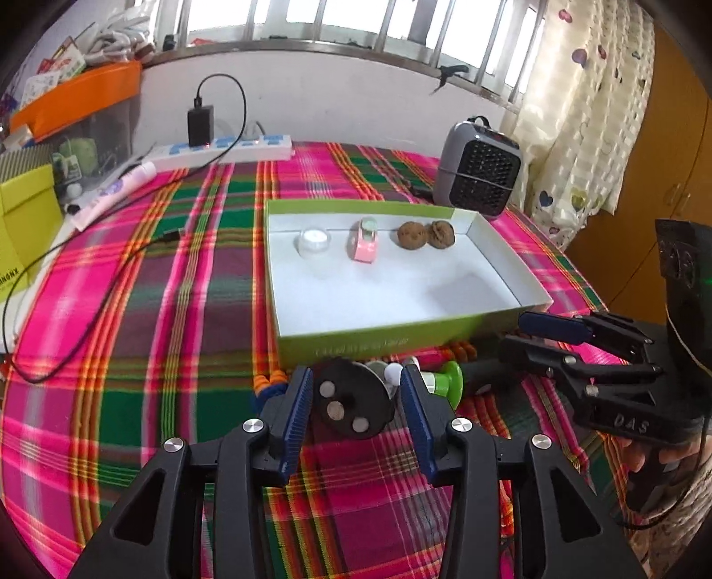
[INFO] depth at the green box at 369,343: 15.9 centimeters
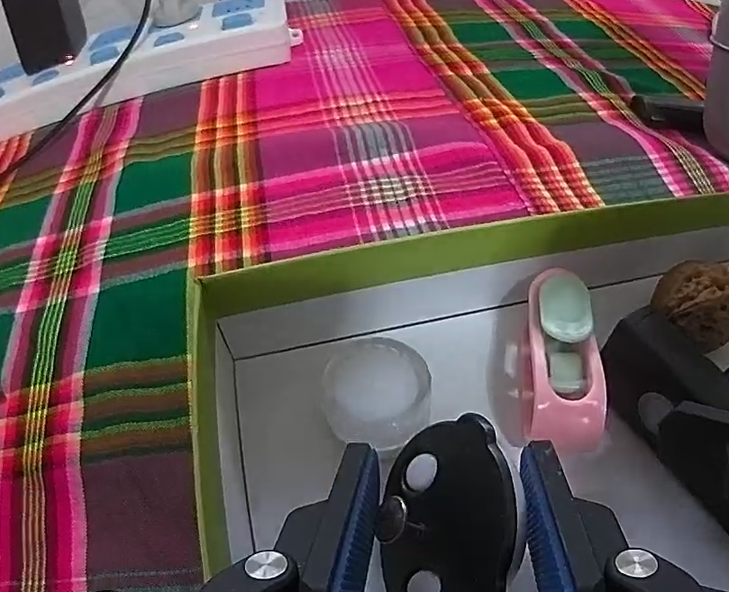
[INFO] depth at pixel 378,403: 12.9 centimeters
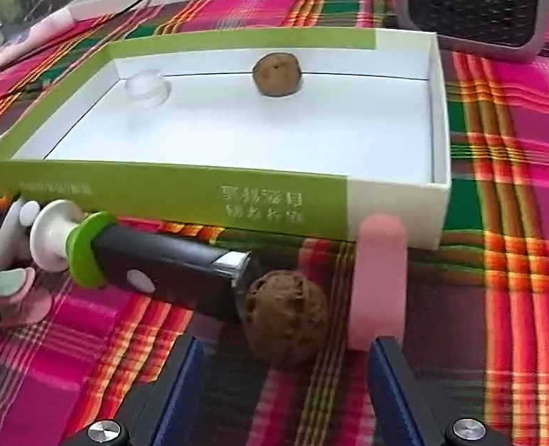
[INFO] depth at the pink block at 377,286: 13.8 centimeters
